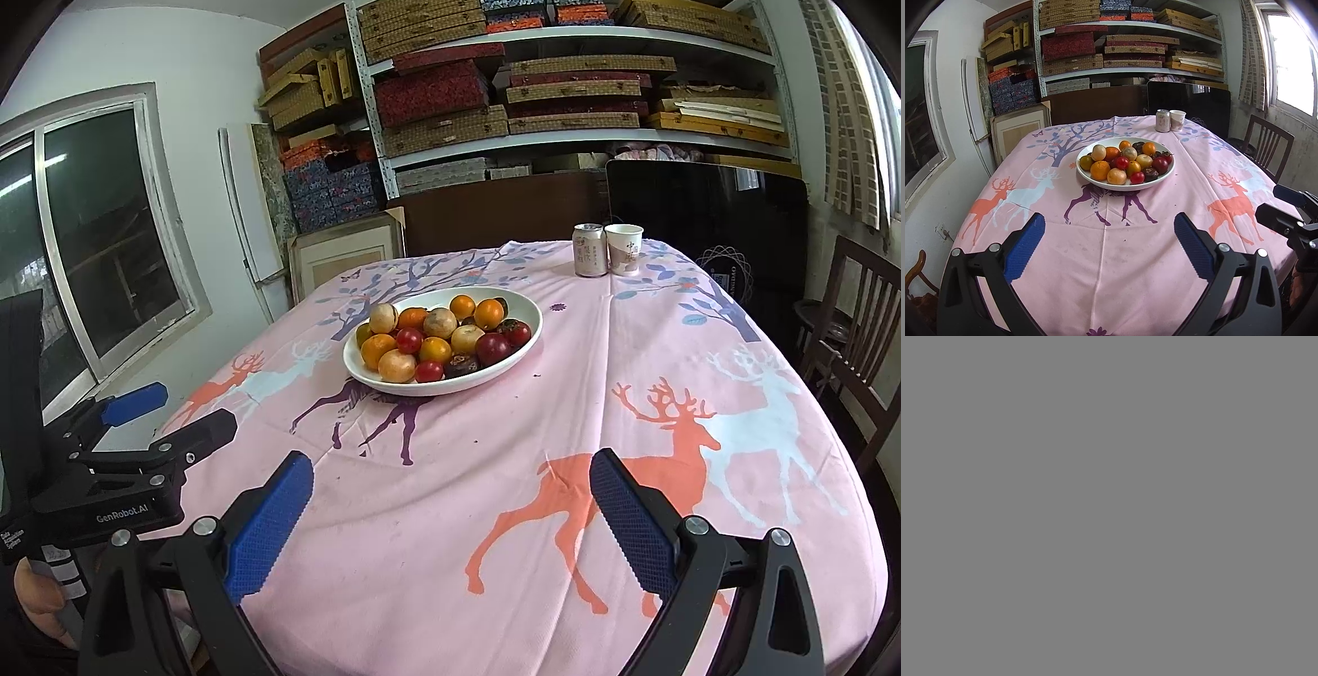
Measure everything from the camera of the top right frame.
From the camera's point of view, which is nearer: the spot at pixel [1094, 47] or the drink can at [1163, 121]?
the drink can at [1163, 121]
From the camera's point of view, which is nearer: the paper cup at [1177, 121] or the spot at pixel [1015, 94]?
the paper cup at [1177, 121]
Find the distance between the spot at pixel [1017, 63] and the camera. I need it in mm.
Depth: 1170 mm.
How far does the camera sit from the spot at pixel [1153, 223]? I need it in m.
The spot at pixel [1153, 223] sits about 0.268 m away.
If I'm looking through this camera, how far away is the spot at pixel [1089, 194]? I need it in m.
0.349 m.
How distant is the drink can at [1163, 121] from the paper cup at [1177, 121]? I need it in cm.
Just about 6.7 cm.
